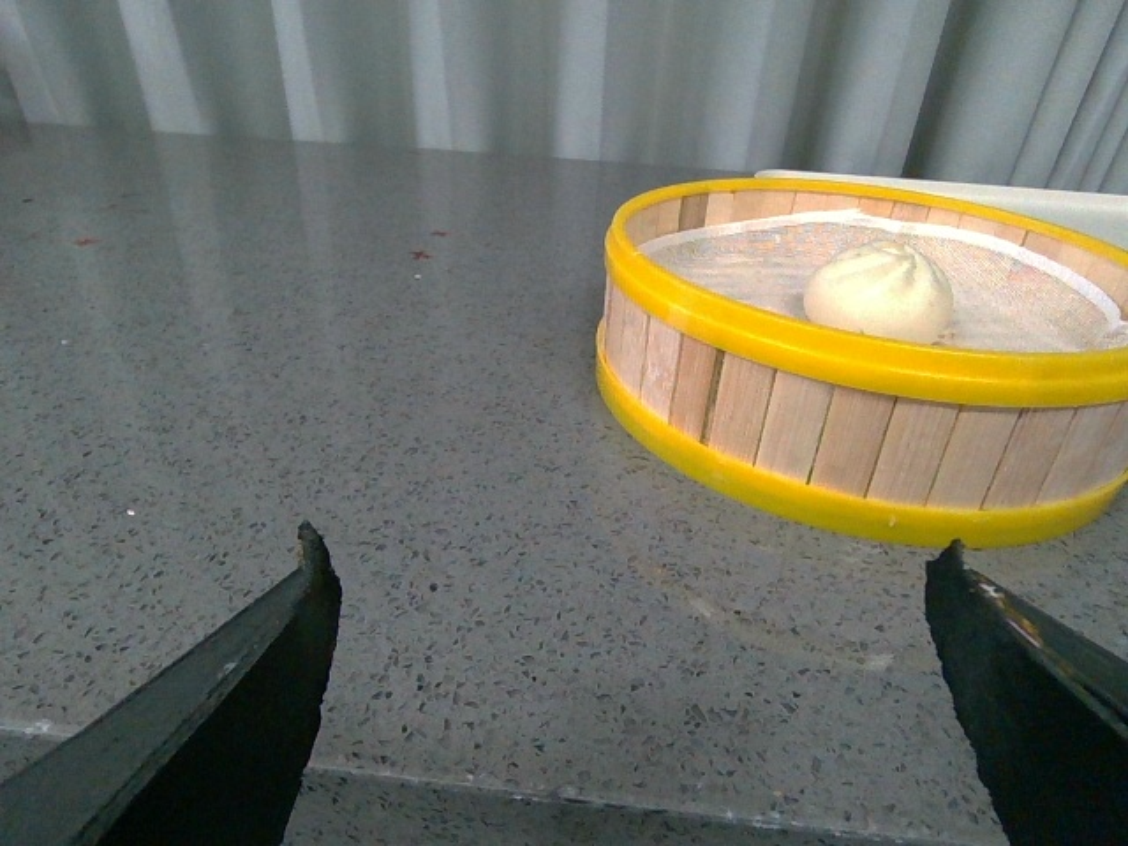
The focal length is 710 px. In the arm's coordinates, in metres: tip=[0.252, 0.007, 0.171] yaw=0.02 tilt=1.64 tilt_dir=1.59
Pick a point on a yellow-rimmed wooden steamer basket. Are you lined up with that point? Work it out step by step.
Yellow-rimmed wooden steamer basket: at (899, 441)
Spot straight below the gripper: below the image
Error right in the image ≈ 0.093 m
Error up in the image ≈ 0.104 m
Image right, in the arm's axes = (cos(yaw), sin(yaw)) = (cos(0.02), sin(0.02)) = (1.000, 0.020)
Image up, in the arm's axes = (-sin(yaw), cos(yaw)) = (-0.020, 1.000)
Move = error right · image right + error up · image up = 0.093 · (1.000, 0.020) + 0.104 · (-0.020, 1.000) = (0.091, 0.106) m
New position = tip + move = (0.252, 0.007) + (0.091, 0.106) = (0.343, 0.113) m
Distance to move = √(0.091² + 0.106²) = 0.140 m
Lined up (within 0.02 m)? 0.140 ≥ 0.02, so no
